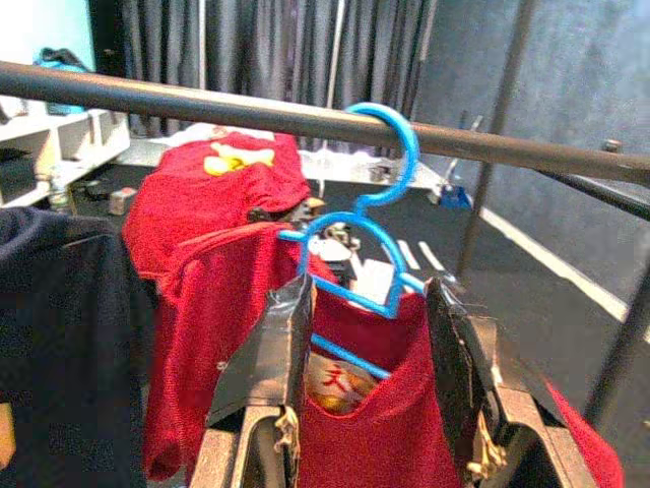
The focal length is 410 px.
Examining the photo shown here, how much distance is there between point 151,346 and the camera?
1.291 ft

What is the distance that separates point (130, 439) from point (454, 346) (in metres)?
0.41

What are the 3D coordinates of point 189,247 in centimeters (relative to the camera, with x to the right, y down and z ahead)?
(-11.5, 0.7, 34.6)

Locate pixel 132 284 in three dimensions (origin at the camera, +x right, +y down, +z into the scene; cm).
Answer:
(-18.0, 4.2, 38.1)

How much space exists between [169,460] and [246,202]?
3.108ft

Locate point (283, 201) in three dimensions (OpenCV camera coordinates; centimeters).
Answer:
(-13.5, -12.0, 131.9)

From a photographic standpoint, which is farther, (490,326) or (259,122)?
(259,122)

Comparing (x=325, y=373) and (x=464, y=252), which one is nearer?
(x=325, y=373)

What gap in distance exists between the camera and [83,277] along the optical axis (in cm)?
33.6

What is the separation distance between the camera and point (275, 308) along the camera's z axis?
85 mm

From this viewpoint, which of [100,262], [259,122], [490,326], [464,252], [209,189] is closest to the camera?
[490,326]

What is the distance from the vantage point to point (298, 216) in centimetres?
131.8

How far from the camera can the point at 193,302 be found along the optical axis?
13.13 inches

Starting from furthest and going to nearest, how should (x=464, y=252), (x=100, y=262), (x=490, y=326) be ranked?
(x=464, y=252) → (x=100, y=262) → (x=490, y=326)

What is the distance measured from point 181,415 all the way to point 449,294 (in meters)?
0.34

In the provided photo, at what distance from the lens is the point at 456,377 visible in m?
0.08

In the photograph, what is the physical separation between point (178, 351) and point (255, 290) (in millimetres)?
91

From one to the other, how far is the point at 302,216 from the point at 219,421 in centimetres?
126.6

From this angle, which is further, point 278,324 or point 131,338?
point 131,338

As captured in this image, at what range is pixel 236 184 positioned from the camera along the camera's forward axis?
4.296 feet

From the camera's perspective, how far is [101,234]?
0.35 metres

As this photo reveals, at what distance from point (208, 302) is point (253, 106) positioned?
0.17 metres

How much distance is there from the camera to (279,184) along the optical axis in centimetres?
139.8
